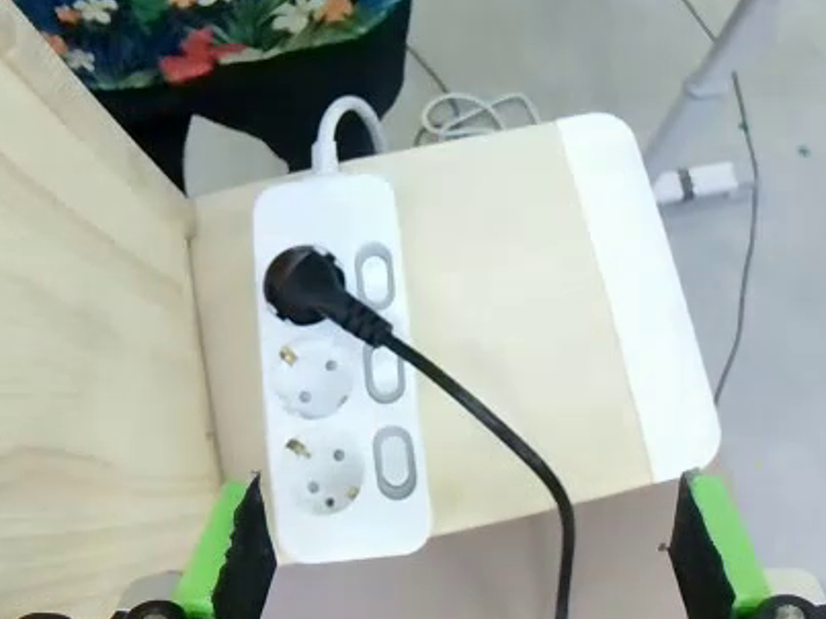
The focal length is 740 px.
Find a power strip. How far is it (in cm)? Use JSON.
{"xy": [328, 458], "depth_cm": 35.3}
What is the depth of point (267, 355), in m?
0.362
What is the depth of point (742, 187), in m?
1.406
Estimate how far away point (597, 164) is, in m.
0.387
